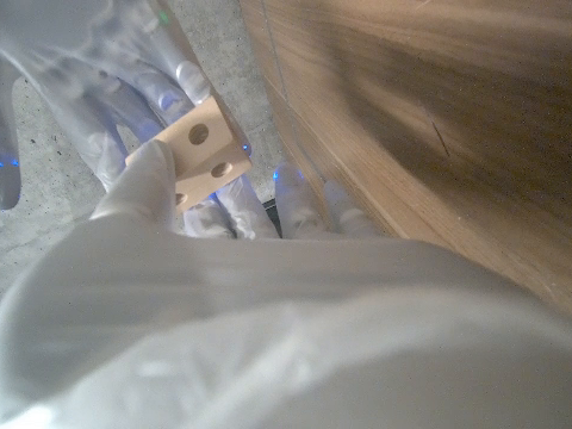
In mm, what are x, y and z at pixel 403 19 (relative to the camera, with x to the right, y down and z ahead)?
(66, -102, 163)

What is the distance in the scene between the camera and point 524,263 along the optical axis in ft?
0.495

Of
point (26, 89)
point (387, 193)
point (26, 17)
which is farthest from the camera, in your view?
point (26, 89)

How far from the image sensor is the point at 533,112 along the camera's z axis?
0.118 meters

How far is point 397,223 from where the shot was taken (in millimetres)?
275

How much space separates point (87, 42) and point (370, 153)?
0.237 meters

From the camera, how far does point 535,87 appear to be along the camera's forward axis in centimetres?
11.4

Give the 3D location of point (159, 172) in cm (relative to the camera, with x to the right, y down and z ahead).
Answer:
(-4.9, -1.5, 9.8)

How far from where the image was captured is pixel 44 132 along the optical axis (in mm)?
582

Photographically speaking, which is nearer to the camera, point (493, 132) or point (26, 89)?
point (493, 132)

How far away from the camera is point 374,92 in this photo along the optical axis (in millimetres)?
221

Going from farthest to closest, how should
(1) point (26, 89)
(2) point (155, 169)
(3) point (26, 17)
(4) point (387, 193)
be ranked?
1. (1) point (26, 89)
2. (4) point (387, 193)
3. (3) point (26, 17)
4. (2) point (155, 169)

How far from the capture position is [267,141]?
0.790 m

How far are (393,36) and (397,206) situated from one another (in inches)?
5.23

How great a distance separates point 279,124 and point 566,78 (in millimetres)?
635

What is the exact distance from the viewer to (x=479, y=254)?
18.0 centimetres

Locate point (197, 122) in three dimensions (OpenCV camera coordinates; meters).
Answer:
(-0.047, -0.044, 0.135)

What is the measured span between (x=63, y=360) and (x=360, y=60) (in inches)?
9.63

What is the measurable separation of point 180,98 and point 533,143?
0.190 metres

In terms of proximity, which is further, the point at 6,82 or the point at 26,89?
the point at 26,89

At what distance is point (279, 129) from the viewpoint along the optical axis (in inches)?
29.04

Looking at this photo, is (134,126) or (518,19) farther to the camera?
(134,126)

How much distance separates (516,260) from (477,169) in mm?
49
